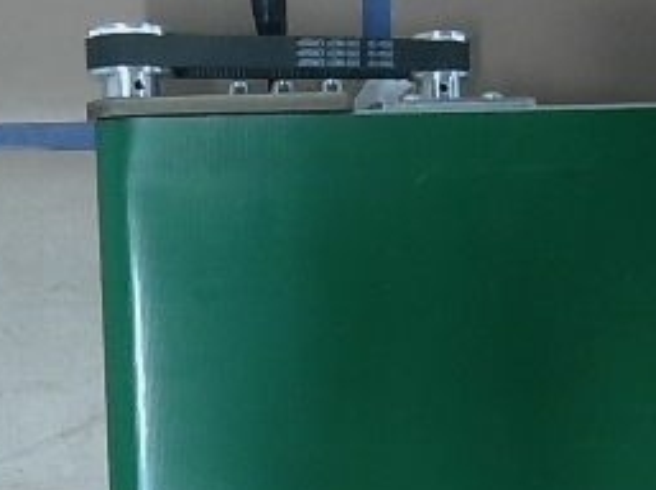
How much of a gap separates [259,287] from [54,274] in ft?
0.341

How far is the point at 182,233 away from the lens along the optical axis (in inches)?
14.26

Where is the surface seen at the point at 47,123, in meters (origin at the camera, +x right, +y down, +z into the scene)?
(-0.102, -0.044, 0.430)

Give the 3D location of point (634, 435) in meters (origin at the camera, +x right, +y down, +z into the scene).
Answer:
(0.095, 0.060, 0.372)

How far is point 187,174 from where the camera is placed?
1.185 feet

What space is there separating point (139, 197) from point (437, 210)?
3.59 inches

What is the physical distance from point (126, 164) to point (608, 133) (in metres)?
0.146

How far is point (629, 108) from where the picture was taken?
36.9 centimetres

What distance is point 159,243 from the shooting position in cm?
36.2

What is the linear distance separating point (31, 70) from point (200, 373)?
5.47 inches

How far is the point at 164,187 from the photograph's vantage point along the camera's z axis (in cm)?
36.1

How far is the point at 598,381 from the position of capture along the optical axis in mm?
371

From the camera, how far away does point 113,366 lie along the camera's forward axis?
0.365 m

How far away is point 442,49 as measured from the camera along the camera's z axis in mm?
394

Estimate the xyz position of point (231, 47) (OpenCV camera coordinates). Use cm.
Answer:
(-3.0, -6.0, 37.0)

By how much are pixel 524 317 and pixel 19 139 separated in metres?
0.193

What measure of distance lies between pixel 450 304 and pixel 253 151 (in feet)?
0.251

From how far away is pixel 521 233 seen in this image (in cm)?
36.9
